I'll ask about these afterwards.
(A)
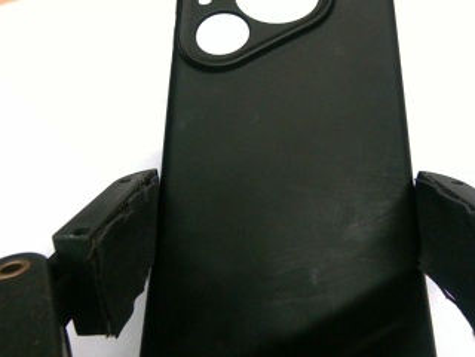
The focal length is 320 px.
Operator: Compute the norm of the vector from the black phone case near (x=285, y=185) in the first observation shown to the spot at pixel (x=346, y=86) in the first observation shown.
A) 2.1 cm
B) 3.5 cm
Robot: B
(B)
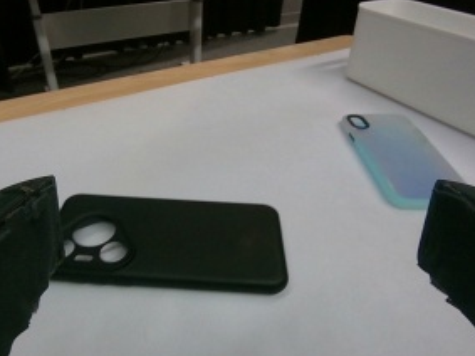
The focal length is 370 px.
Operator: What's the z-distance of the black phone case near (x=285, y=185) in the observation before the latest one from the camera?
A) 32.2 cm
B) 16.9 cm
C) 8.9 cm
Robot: C
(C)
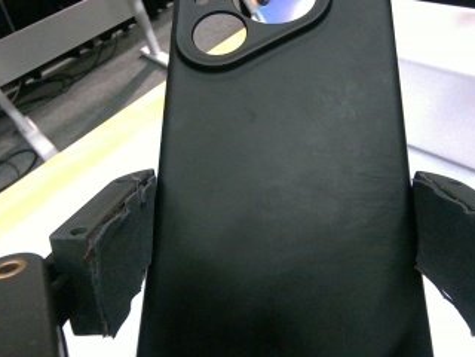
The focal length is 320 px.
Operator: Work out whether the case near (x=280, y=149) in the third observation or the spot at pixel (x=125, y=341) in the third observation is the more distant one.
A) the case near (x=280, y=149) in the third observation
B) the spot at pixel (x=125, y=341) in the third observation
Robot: B
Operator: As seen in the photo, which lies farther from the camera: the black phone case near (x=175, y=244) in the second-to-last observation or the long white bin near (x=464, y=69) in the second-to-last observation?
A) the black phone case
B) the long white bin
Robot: B
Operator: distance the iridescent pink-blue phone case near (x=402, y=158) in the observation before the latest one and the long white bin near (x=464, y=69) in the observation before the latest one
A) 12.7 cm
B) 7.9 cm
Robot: A
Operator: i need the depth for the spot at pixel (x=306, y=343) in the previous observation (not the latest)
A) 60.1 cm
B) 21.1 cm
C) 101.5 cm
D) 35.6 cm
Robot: B
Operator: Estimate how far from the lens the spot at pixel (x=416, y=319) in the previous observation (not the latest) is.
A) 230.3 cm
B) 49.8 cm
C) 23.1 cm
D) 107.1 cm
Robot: C
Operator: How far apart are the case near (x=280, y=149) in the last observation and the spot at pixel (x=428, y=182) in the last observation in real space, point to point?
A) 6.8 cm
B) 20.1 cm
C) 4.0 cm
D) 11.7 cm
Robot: C
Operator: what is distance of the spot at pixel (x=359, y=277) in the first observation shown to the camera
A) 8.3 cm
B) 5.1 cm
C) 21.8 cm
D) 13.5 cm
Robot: A
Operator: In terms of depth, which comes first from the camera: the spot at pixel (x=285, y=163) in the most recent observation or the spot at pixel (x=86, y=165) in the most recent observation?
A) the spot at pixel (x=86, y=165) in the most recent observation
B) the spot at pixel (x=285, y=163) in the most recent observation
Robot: B
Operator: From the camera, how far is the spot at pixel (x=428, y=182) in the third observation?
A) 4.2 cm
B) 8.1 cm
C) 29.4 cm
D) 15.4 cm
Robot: B
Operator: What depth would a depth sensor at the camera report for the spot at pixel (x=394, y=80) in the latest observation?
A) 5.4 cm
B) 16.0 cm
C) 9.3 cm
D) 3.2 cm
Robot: C
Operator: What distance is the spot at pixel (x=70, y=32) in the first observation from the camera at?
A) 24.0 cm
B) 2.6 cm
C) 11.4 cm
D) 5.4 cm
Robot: A
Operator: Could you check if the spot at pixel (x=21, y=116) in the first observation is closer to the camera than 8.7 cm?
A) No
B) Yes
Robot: A
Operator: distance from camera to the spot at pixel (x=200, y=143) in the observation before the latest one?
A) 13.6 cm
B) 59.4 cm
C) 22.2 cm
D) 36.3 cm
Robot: D
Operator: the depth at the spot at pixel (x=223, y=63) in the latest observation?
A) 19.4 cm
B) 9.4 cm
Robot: B
